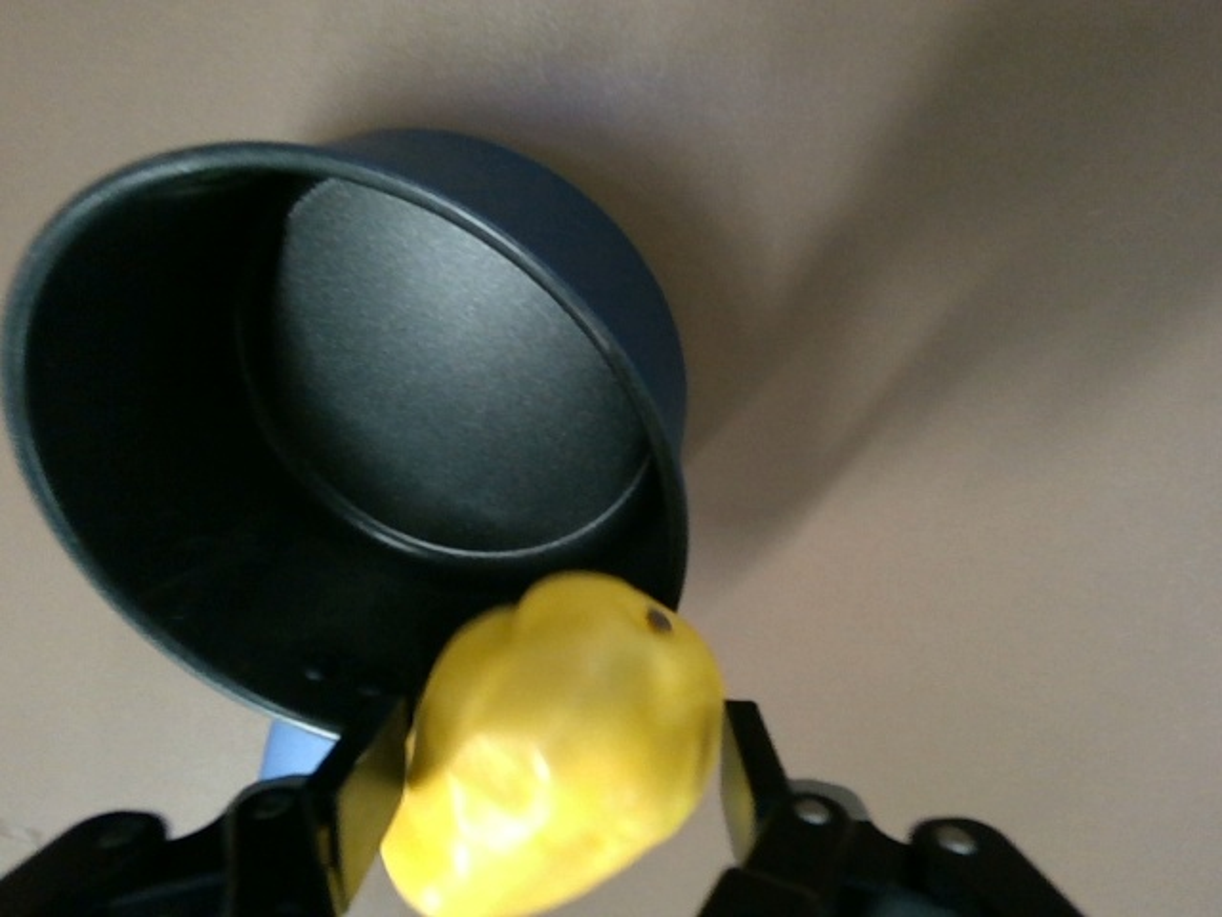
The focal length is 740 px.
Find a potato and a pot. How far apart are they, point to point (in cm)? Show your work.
Potato: pixel (554, 746), depth ~ 13.5 cm
Pot: pixel (478, 363), depth ~ 24.2 cm
Offset across the image ~ 9.1 cm
Depth offset = 24.2 - 13.5 = 10.7 cm
Distance = sqrt(offset across the image**2 + depth offset**2) = sqrt(9.1**2 + 10.7**2) = 14.0 cm
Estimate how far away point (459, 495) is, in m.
0.269
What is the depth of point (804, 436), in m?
0.242
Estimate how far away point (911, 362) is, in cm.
22.4
